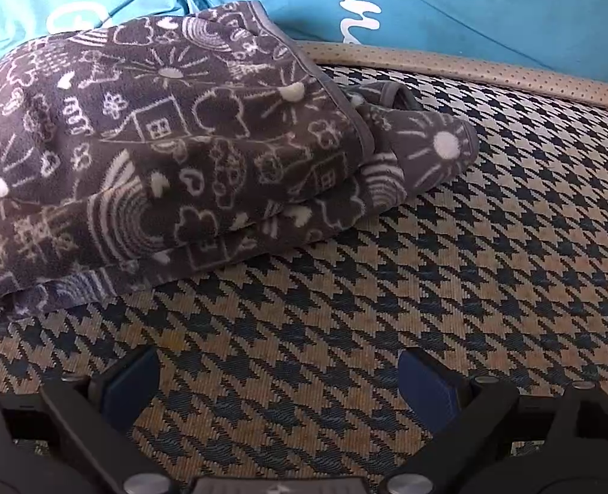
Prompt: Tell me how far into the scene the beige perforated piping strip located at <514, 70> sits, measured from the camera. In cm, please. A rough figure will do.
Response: 38 centimetres

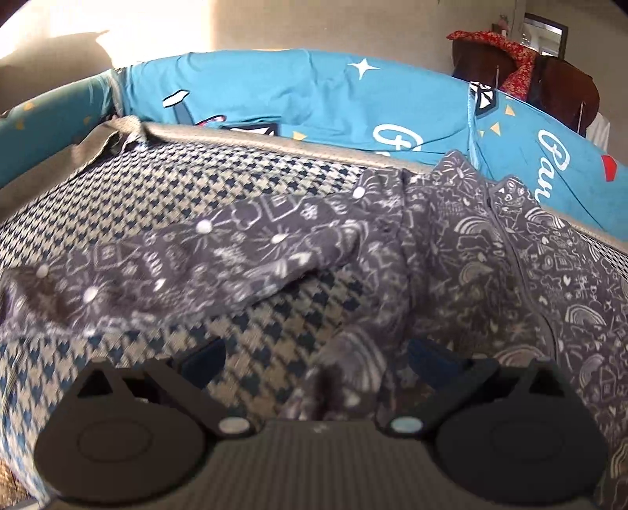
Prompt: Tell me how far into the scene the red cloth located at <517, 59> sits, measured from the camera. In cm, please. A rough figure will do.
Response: 75 centimetres

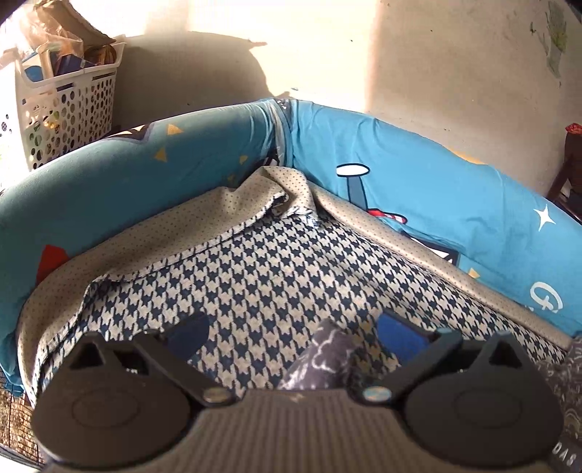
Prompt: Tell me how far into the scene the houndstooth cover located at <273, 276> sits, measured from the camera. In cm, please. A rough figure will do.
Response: 34 centimetres

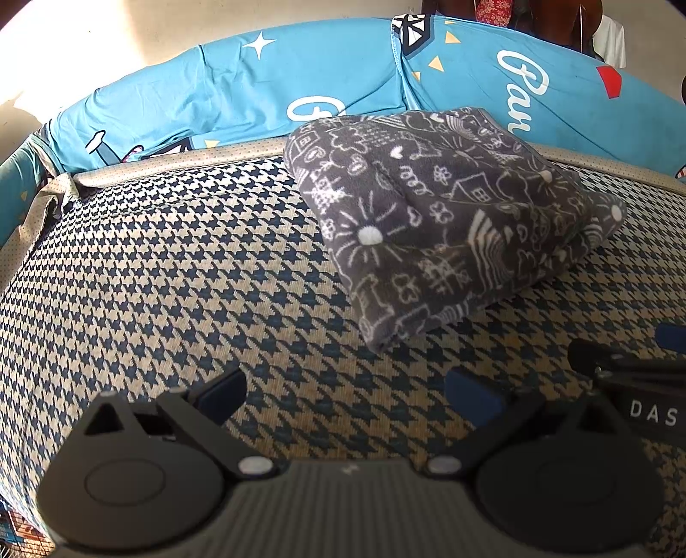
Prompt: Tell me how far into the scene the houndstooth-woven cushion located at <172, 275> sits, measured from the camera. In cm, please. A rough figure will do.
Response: 27 centimetres

